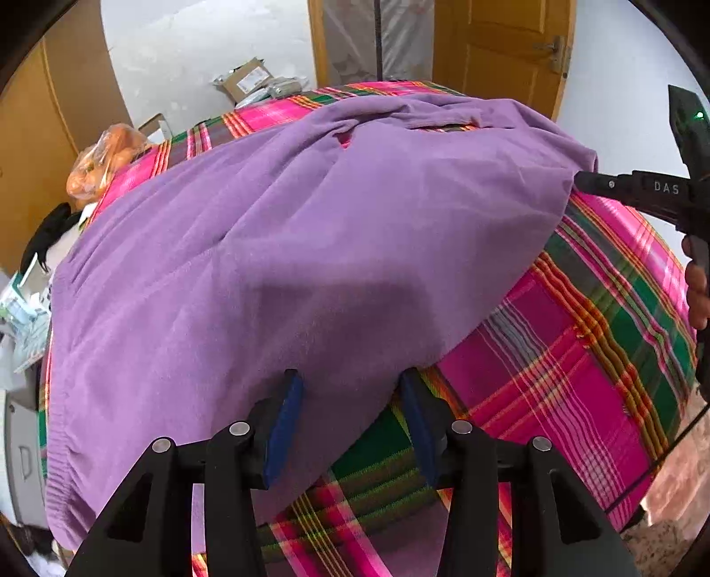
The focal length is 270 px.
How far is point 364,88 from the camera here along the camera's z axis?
17.11 inches

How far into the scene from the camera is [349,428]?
115mm

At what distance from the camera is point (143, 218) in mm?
193

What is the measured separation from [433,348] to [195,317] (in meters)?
0.126

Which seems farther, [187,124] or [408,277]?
[187,124]

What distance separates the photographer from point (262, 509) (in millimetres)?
93

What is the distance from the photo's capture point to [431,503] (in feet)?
0.308

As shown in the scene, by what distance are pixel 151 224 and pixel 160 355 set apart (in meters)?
0.140

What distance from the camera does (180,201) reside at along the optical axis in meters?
0.199

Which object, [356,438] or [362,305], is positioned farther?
[362,305]

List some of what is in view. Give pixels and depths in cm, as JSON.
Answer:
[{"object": "pink plaid bed cover", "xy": [577, 355], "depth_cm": 12.4}, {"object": "purple garment", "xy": [284, 248], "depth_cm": 15.2}]

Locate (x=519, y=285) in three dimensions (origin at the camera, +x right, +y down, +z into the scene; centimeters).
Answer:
(10.7, -1.3, 15.3)

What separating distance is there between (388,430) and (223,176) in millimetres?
242

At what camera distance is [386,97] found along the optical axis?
0.830ft

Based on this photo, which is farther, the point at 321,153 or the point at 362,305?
the point at 321,153

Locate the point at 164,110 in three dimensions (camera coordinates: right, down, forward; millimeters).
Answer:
(-919, -946, 832)

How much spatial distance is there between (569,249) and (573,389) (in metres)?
0.120

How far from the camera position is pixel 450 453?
0.231 feet
